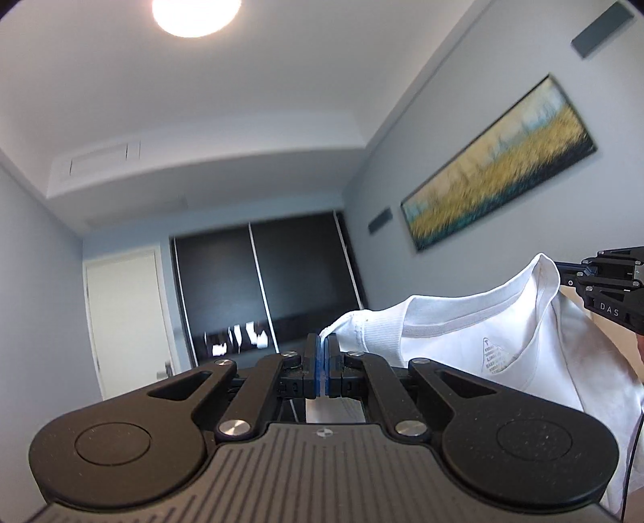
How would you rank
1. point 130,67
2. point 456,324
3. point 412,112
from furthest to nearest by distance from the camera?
point 412,112
point 130,67
point 456,324

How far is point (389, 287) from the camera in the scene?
8.818 ft

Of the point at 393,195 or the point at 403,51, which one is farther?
the point at 393,195

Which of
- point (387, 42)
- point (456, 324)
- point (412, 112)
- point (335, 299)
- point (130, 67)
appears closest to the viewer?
point (456, 324)

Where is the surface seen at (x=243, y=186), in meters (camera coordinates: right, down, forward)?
(-0.730, -0.740, 2.542)

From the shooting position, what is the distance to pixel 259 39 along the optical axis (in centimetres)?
136.4

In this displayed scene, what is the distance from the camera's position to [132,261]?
2.468m

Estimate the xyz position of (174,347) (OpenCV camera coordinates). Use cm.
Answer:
(-136.5, 71.9, 241.7)

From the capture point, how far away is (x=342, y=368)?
0.103 metres

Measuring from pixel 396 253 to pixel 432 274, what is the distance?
0.467 metres

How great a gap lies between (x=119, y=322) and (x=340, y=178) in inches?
101.76

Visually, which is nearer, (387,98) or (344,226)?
(387,98)

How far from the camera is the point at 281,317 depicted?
9.253 ft

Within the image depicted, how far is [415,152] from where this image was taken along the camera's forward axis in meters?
1.945

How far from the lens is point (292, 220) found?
3094 millimetres

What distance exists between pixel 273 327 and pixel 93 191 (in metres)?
2.035

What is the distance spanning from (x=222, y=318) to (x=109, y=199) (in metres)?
1.498

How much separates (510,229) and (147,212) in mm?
2857

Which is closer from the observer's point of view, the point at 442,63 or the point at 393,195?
the point at 442,63

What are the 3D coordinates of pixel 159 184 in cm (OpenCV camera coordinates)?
(-132.3, -67.2, 207.0)

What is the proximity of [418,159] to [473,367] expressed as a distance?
80.04 inches

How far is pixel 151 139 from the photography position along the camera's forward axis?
1858 mm

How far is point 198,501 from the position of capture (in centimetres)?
3.7
